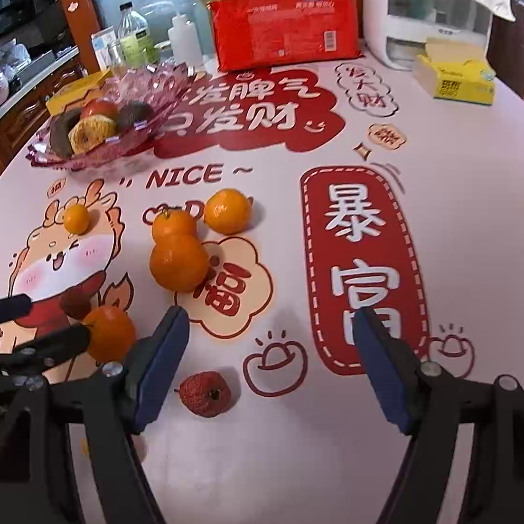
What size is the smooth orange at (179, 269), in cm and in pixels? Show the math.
Real size ≈ 4.4 cm
Edge pixels: (179, 234), (179, 292)
Size in pixels = 292 - 234 = 58 px
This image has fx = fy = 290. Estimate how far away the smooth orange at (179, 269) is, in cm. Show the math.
Distance from the camera = focal length * real size / size in pixels = 290 * 4.4 / 58 = 22.0 cm
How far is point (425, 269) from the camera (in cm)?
21.5
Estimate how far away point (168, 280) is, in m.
0.20
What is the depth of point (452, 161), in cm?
29.4
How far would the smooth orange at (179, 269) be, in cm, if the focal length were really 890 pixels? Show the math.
Distance from the camera = focal length * real size / size in pixels = 890 * 4.4 / 58 = 67.5 cm
